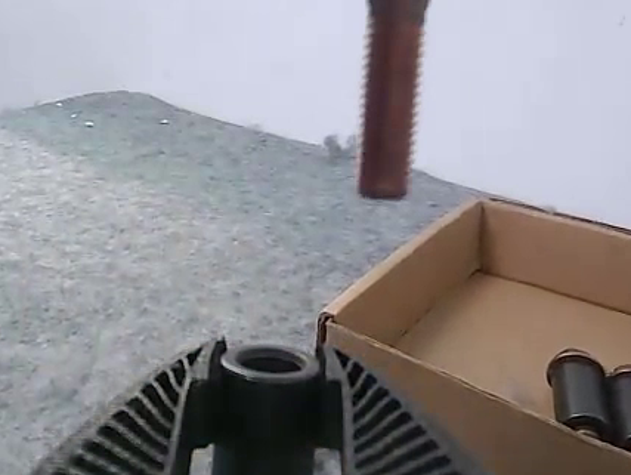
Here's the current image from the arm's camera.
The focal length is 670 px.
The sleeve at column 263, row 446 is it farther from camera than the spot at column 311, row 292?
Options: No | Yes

No

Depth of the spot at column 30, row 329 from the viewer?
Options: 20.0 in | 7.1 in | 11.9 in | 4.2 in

11.9 in

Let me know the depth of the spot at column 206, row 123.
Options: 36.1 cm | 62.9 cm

62.9 cm

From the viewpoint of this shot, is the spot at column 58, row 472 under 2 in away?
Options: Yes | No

No

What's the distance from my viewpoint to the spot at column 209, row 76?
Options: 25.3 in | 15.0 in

25.3 in

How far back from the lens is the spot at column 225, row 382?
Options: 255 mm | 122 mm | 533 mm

122 mm

